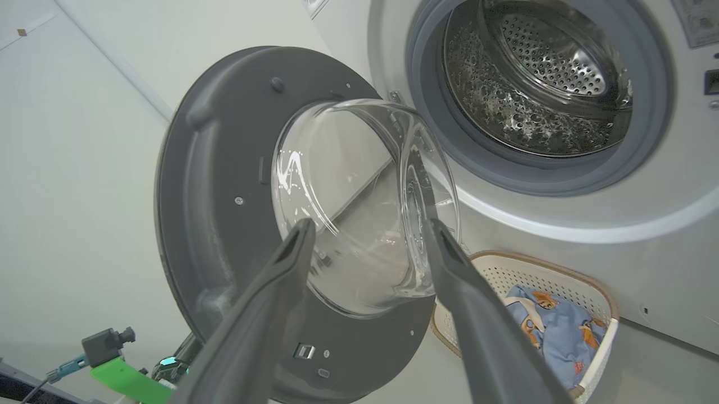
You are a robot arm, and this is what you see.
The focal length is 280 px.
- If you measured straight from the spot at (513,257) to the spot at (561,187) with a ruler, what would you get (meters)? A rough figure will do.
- 0.20 metres or so.
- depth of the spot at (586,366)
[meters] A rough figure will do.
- Estimated at 0.41 metres.
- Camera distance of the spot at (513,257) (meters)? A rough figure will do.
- 0.55 metres.
